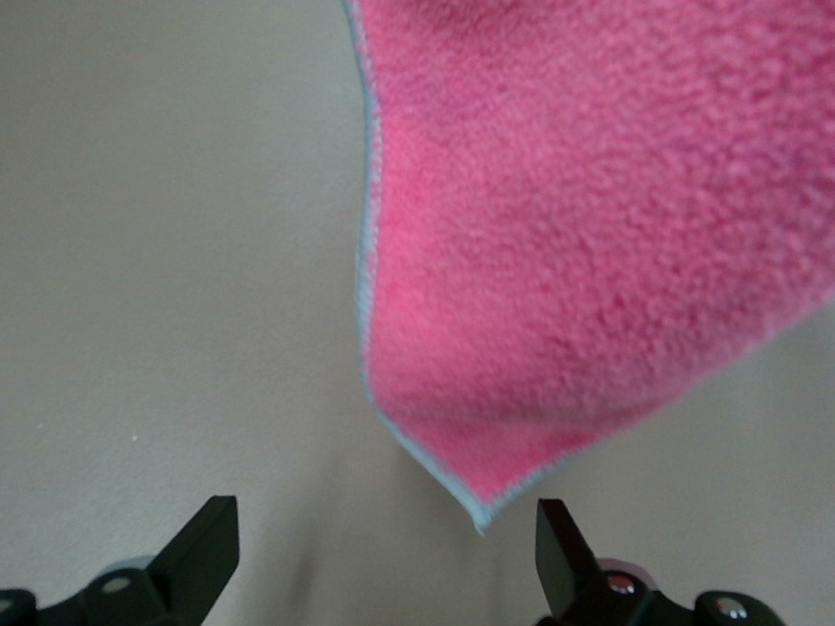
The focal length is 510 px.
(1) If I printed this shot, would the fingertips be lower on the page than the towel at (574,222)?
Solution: Yes.
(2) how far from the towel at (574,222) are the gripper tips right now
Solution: About 0.109 m.
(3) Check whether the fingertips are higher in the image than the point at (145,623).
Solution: Yes.
